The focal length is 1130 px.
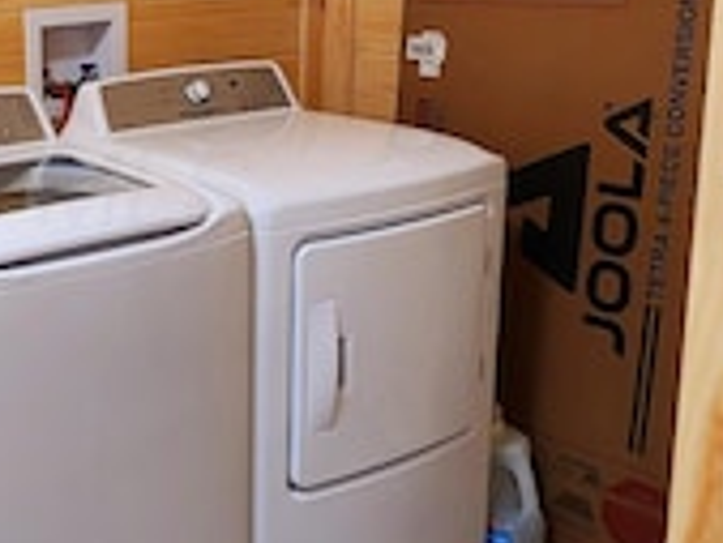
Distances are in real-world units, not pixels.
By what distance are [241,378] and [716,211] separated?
1.01 meters

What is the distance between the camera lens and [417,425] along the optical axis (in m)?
2.20

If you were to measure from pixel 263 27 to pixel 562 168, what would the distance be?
2.42 feet

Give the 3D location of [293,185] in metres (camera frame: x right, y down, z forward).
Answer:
(-0.12, -0.14, 1.91)

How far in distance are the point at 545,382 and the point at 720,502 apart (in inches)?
61.4

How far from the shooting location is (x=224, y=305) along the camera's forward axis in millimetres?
1793

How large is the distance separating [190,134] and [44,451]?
33.6 inches

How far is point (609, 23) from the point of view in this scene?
236 cm

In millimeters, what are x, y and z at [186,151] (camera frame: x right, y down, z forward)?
(-319, -217, 2080)

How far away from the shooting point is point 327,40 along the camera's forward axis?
2839mm

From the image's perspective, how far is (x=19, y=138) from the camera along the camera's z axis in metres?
2.08

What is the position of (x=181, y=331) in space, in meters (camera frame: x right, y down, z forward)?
(-0.27, 0.09, 1.72)

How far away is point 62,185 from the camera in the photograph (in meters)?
2.03

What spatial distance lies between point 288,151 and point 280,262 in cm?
34

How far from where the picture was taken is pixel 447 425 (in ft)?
7.44

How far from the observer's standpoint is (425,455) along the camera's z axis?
2.24m

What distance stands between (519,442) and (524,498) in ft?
0.36

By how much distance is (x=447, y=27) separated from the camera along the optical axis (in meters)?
2.58
